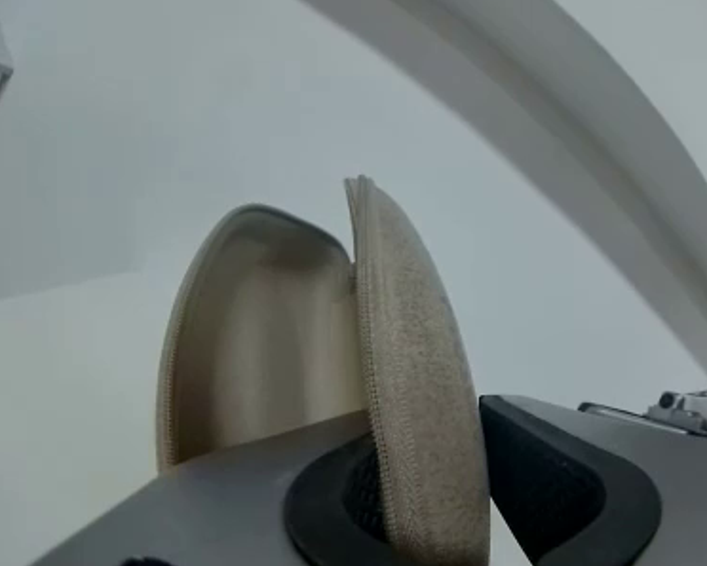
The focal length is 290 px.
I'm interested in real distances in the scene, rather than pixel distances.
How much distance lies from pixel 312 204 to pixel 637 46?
0.559 m

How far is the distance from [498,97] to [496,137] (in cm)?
7.5

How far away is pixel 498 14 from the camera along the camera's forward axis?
0.303 meters

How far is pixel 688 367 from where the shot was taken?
1.252 feet

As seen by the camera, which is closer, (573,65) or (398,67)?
(573,65)

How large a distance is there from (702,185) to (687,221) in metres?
0.129

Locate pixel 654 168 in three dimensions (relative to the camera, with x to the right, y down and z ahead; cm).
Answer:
(50.1, -20.1, 28.7)

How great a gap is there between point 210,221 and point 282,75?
272 mm

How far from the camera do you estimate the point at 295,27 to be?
0.422 meters

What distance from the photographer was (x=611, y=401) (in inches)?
17.02

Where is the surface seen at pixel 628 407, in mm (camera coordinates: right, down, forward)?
(585, 311, 427)

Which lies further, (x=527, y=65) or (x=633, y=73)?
(x=527, y=65)

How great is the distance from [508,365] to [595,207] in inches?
13.48

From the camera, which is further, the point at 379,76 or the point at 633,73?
the point at 379,76

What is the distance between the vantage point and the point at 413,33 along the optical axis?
15.27 inches

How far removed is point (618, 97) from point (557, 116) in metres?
0.122

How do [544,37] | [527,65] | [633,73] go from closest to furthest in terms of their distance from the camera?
[633,73], [544,37], [527,65]

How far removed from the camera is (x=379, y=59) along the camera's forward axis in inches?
16.07

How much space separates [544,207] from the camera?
0.401 m

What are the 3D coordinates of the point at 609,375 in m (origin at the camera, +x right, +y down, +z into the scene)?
(0.505, 0.212, 0.424)

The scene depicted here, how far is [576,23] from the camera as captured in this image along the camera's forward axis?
210mm

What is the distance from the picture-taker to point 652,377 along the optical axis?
405mm

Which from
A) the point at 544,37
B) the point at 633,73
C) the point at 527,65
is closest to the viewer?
the point at 633,73
